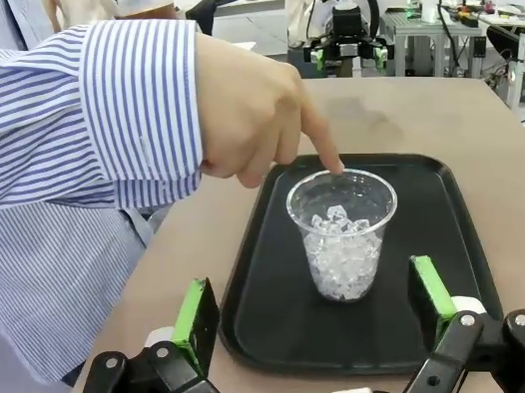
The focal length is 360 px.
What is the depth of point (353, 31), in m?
0.597
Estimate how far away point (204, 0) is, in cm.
299.4
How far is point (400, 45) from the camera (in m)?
2.191
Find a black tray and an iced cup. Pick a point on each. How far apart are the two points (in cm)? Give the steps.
Black tray: at (279, 328), depth ≈ 32.1 cm
Iced cup: at (342, 213), depth ≈ 34.6 cm
Gap in the image plane ≈ 12.4 cm
Depth gap = 34.6 − 32.1 = 2.5 cm
Straight-line distance = √(gap in the image plane² + depth gap²) = √(12.4² + 2.5²) = 12.6 cm
